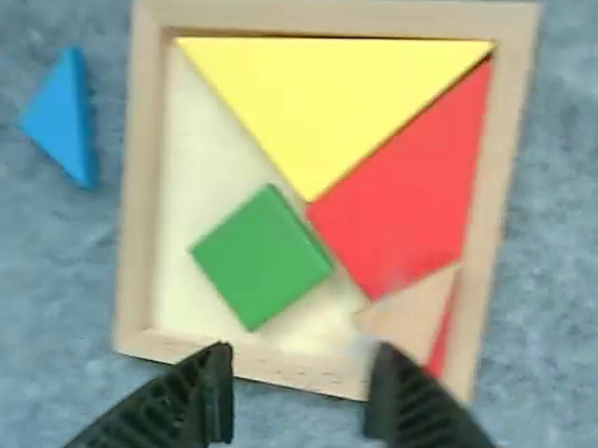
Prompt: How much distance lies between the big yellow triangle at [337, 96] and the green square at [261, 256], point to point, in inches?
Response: 2.1

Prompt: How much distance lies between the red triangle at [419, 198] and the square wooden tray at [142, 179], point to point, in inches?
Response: 3.6

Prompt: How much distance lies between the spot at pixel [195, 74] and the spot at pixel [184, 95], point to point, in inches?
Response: 0.3

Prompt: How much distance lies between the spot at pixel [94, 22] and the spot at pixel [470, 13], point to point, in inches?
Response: 4.8

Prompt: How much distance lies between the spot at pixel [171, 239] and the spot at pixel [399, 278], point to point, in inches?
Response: 3.1

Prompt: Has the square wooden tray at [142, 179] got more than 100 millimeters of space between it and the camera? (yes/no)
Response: yes

